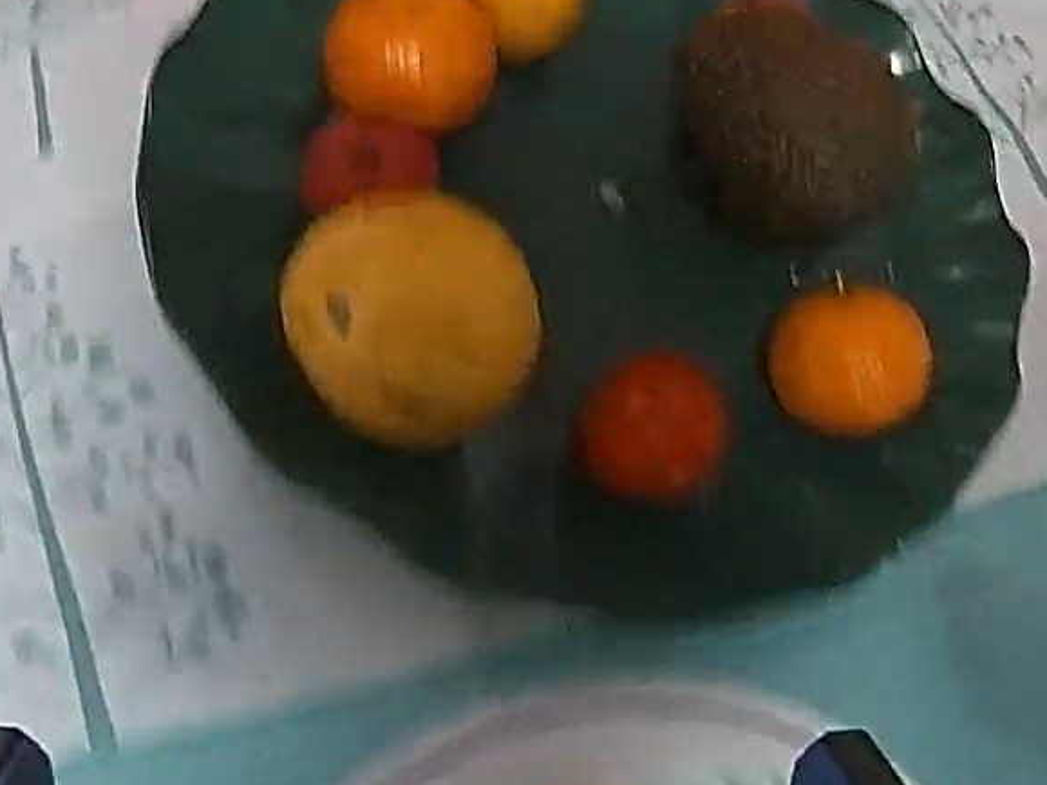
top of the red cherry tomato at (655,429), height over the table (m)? 0.031 metres
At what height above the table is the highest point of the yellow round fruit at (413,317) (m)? 0.052 metres
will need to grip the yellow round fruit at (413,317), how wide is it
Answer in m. 0.053 metres
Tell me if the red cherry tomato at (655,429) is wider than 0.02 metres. Yes
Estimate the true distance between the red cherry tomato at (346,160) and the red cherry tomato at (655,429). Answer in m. 0.097 metres
